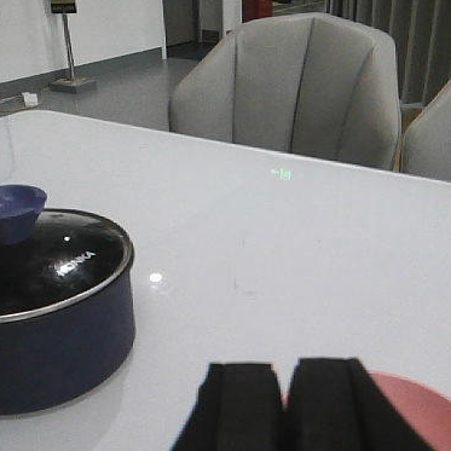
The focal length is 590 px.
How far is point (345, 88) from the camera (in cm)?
117.0
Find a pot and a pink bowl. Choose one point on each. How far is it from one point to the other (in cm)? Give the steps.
Pot: at (12, 296), depth ≈ 40.1 cm
Pink bowl: at (441, 423), depth ≈ 36.9 cm
Offset across the image ≈ 28.8 cm
Depth offset = 40.1 − 36.9 = 3.2 cm
Distance = √(offset across the image² + depth offset²) = √(28.8² + 3.2²) = 29.0 cm
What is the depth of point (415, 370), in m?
0.49
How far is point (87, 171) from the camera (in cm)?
87.7
